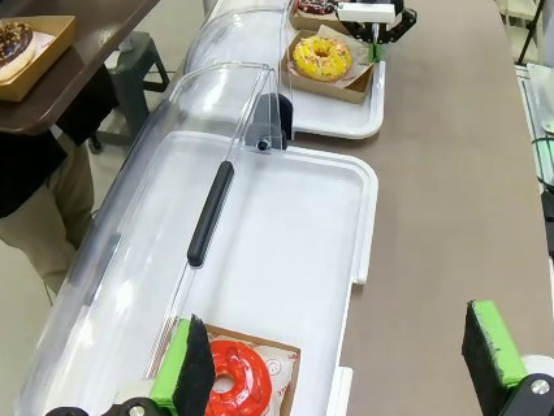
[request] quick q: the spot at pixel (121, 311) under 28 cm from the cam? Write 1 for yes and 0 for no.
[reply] 0
